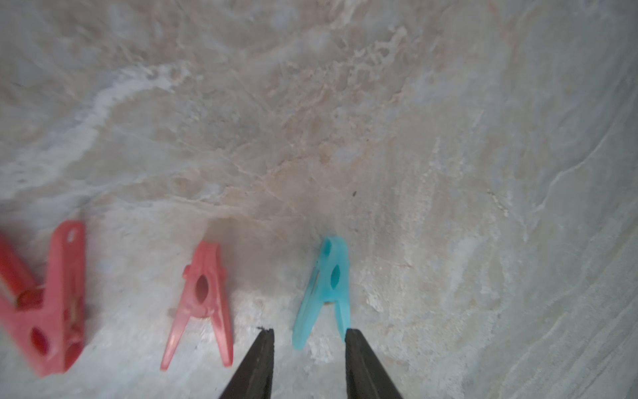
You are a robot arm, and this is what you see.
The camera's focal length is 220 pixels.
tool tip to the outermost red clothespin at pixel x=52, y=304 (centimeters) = 9.8
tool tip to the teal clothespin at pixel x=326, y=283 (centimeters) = 2.1
